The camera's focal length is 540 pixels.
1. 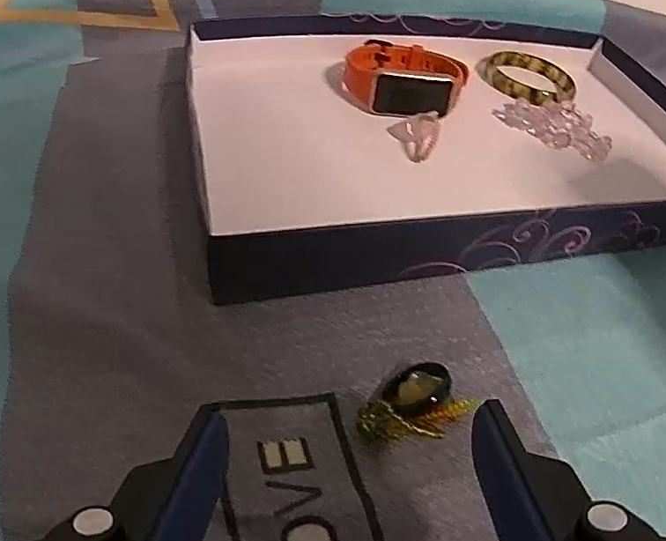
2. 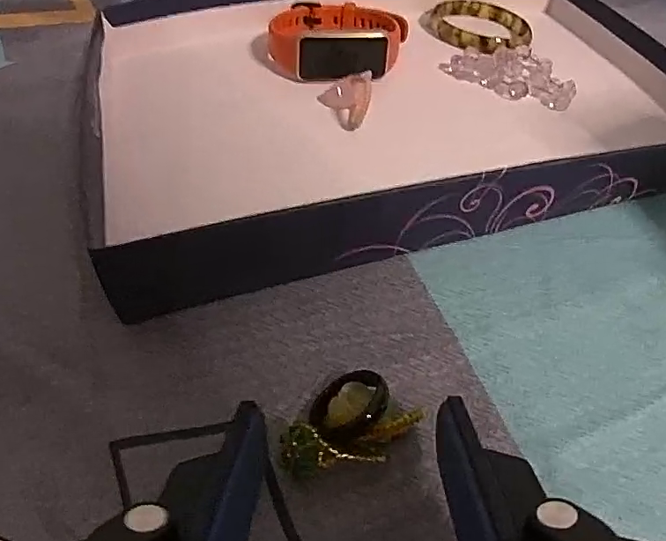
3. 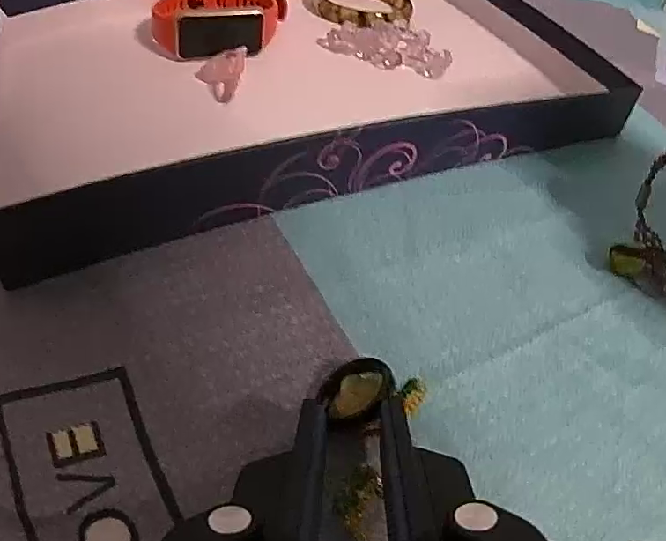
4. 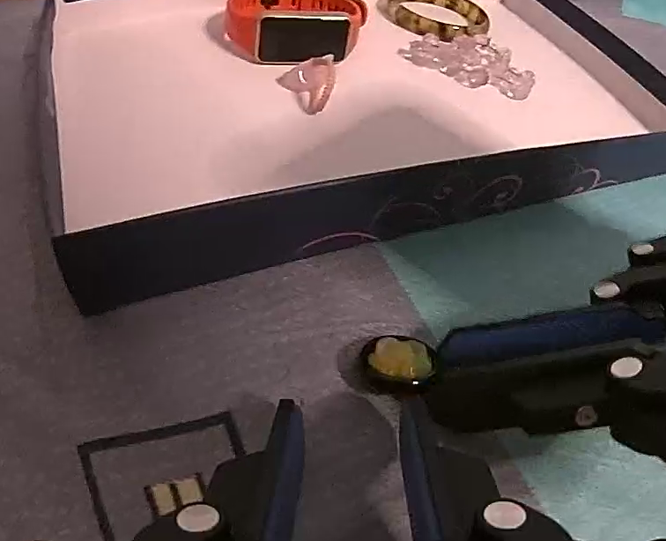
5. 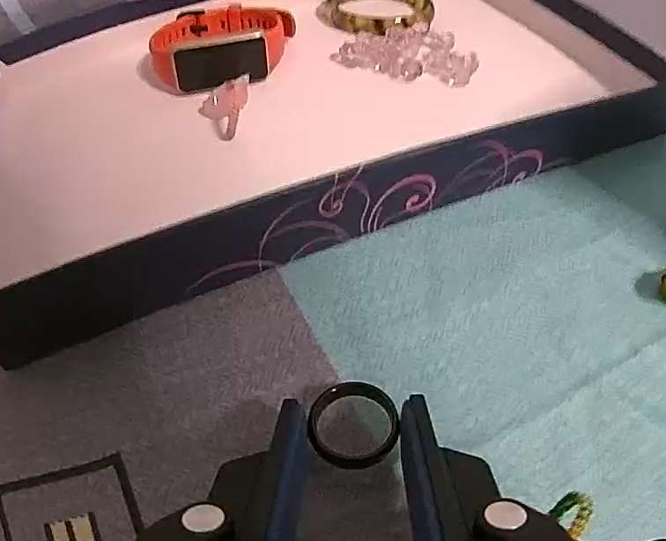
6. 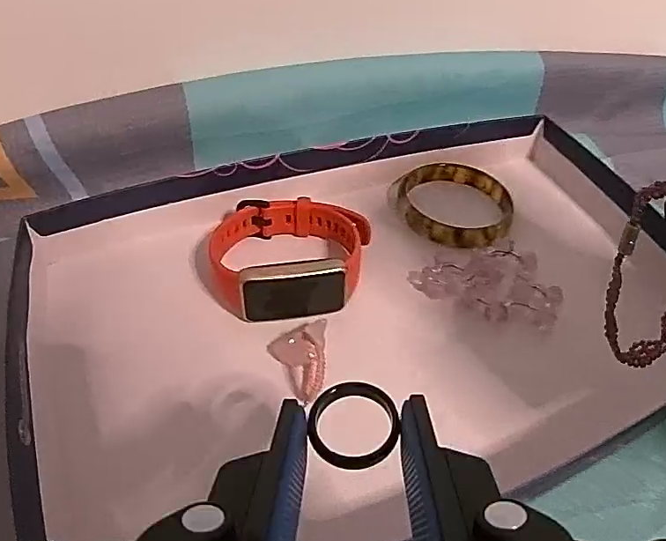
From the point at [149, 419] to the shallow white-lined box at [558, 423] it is 0.154m.
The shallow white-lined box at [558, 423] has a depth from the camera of 0.190m.
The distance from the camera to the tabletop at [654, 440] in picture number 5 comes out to 0.126m.
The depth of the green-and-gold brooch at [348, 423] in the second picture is 0.125m.
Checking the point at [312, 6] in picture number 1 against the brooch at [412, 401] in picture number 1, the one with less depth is the brooch at [412, 401] in picture number 1.
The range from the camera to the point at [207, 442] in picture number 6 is 0.181m.
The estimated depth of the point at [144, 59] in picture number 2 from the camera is 0.257m.
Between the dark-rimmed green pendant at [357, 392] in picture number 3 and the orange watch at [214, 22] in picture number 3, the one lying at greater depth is the orange watch.
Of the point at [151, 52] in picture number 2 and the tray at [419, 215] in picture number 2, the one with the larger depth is the point at [151, 52] in picture number 2.
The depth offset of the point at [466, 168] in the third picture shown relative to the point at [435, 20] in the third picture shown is -0.096m.
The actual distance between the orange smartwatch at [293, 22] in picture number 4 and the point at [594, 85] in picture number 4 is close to 0.182m.
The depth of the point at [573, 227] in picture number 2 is 0.190m.
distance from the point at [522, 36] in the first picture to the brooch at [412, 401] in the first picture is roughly 0.290m
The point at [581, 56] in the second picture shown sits 0.289m from the camera.
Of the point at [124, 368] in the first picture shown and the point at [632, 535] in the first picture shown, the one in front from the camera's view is the point at [632, 535] in the first picture shown.
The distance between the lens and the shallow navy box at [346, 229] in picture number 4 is 0.161m.
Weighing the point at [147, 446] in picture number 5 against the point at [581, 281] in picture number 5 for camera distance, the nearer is the point at [147, 446] in picture number 5.
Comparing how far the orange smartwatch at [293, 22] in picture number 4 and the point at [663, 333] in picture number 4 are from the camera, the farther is the orange smartwatch at [293, 22] in picture number 4.
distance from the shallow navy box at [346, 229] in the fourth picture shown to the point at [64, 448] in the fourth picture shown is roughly 0.100m
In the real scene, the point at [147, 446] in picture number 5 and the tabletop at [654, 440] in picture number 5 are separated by 0.138m, point to point.
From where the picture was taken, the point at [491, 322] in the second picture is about 0.161m away.
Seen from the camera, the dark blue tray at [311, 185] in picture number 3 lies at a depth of 0.183m.
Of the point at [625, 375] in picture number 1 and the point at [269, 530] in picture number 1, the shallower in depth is the point at [269, 530] in picture number 1.
